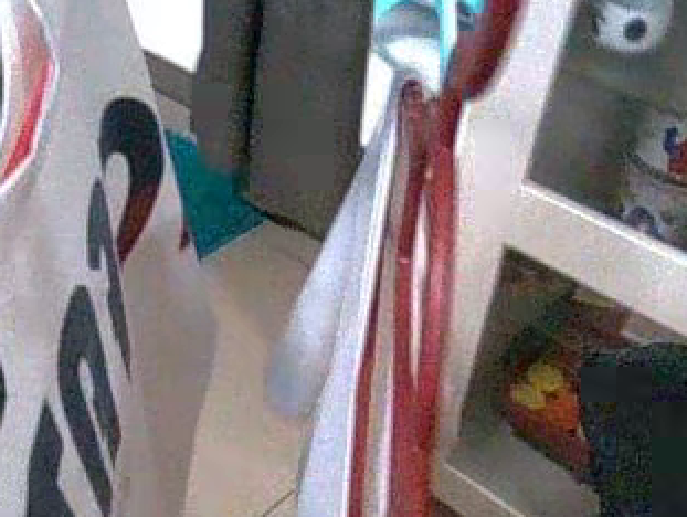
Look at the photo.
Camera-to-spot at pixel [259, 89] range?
Approximately 1232 mm
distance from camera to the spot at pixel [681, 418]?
Approximately 90 mm
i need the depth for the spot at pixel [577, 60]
Approximately 720 mm
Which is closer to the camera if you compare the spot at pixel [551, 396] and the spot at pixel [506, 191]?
The spot at pixel [506, 191]
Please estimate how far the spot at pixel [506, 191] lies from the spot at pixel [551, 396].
Approximately 347 mm
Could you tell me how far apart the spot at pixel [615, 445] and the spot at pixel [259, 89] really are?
Approximately 1170 mm
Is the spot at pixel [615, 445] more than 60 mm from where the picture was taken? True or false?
True
